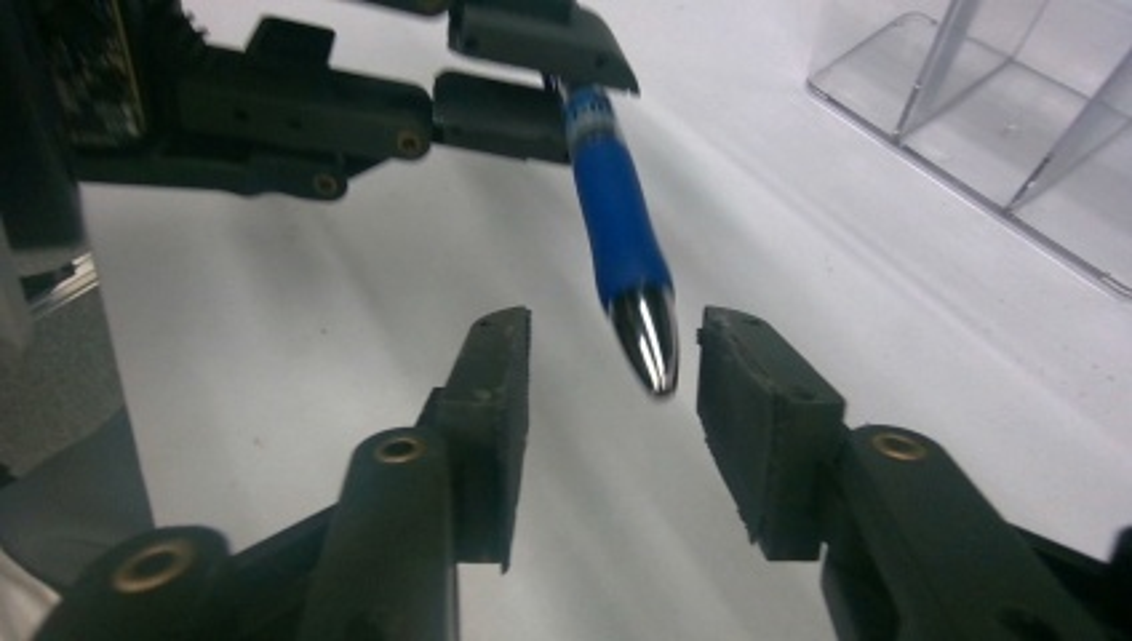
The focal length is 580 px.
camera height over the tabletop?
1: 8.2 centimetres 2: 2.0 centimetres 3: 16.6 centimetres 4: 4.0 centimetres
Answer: 3: 16.6 centimetres
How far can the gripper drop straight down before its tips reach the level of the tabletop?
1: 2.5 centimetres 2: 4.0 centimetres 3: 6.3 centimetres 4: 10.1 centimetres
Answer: 3: 6.3 centimetres
